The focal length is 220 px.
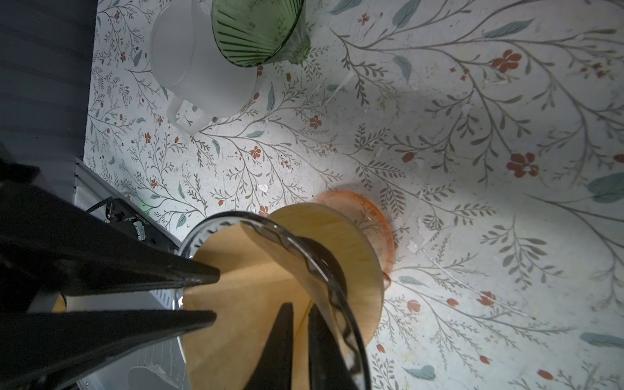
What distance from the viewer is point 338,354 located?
0.065m

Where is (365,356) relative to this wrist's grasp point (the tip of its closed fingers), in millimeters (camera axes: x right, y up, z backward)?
(22, 0, 23)

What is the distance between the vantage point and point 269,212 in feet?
0.919

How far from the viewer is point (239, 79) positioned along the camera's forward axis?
9.65 inches

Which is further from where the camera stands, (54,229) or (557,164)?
(557,164)

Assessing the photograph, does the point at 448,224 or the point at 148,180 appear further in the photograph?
the point at 148,180

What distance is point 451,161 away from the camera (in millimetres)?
189

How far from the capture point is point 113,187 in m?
0.459

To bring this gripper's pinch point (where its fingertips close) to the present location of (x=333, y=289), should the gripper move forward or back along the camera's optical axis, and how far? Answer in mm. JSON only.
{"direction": "back", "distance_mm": 17}

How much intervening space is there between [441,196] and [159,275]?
0.212 meters

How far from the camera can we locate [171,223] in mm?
375

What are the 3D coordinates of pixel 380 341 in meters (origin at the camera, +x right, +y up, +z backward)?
(0.081, -0.146, -0.225)

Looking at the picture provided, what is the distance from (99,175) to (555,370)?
2.396 feet

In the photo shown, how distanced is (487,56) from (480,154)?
72 millimetres

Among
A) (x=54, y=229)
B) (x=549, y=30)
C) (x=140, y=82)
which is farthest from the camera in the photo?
(x=140, y=82)

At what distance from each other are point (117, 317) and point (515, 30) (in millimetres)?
289

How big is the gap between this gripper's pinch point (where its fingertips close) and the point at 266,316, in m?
0.044

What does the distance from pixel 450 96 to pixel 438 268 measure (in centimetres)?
14.2

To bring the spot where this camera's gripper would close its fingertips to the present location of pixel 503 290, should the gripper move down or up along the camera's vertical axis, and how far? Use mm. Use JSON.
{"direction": "down", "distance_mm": 26}

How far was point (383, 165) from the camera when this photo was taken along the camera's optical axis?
0.214 m

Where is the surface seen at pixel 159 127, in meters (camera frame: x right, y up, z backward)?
(-0.245, 0.101, -0.377)

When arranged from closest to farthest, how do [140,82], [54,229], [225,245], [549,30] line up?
[54,229] → [225,245] → [549,30] → [140,82]

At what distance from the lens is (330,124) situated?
237 mm

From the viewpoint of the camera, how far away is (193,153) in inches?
13.37

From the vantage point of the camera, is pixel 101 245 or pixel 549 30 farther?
pixel 549 30

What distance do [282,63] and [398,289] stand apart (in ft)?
0.864

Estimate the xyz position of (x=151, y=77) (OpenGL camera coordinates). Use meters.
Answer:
(-0.259, 0.184, -0.380)
